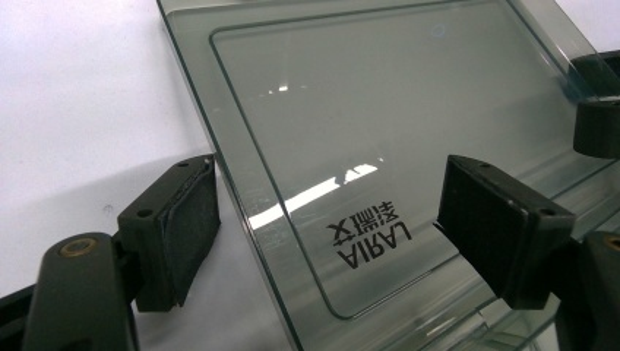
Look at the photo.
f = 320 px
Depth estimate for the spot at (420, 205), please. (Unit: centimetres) Looks like 12.2 cm.
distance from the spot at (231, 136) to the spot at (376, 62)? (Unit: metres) Close to 0.080 m.
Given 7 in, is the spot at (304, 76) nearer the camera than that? Yes
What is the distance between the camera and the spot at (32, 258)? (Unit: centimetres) Looks like 8.7 cm.
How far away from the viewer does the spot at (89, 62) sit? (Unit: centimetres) Its depth is about 10.4 cm.
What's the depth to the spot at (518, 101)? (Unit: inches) Depth: 6.7 in.
